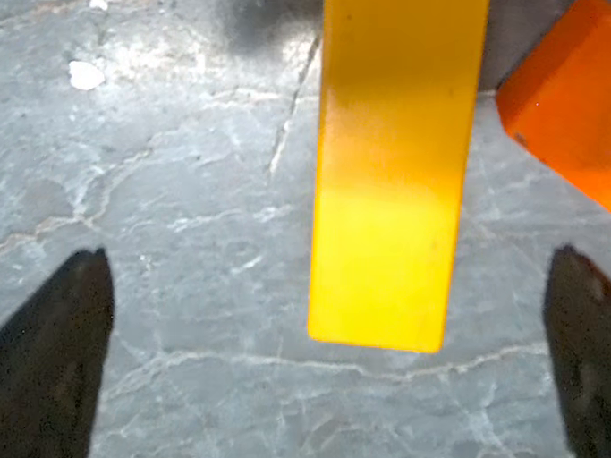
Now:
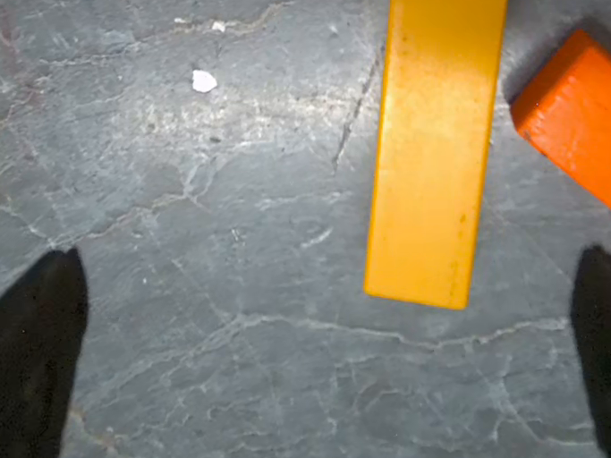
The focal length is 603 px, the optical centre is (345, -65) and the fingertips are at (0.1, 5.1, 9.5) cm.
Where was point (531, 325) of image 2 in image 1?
[521, 349]
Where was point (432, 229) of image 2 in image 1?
[395, 250]
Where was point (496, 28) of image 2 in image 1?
out of view
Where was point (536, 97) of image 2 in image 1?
[530, 81]
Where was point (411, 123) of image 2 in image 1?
[363, 121]
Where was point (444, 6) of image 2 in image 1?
out of view
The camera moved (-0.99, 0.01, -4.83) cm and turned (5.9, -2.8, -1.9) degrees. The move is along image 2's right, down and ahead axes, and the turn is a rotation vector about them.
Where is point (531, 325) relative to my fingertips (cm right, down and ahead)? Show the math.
In image 1: (521, 349)
Lens distortion: small
Corrected for the turn = (521, 349) rotated by (-5.9, 2.8, 1.9) degrees = (553, 463)
Shift in y = 463 - 325 = 138 px
Pixels from centre = 463 - (-65) = 528 px
Depth = (focal length × move down - pixels from centre × move ahead) / shift = (603 × 0.01 - 528 × (-4.83)) / 138 = (6.03 - (-2550.24)) / 138 = 2556.27 / 138 = 18.5 cm
Right of the camera ≈ 5.8 cm
Down from the camera ≈ 11.1 cm
Offset = (right, down, depth) - fingertips = (5.8, 11.1, 18.5) - (0.1, 5.1, 9.5) = (5.7, 6.0, 9.0) cm
Would closing now pinch that exact spot? no
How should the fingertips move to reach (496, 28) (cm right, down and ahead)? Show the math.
In image 1: out of view, so can't triangulate
Depth ≈ 15.2 cm
Right of the camera = (x - centre x) × depth / focal length = (496 - 345) × 15.2 / 603 = 3.8 cm
Down from the camera = (y - centre y) × depth / focal length = (28 - (-65)) × 15.2 / 603 = 2.3 cm
Offset = (right, down, depth) - fingertips = (3.8, 2.3, 15.2) - (0.1, 5.1, 9.5) = (3.7, -2.8, 5.7) cm
Would closing now pinch that exact spot? no
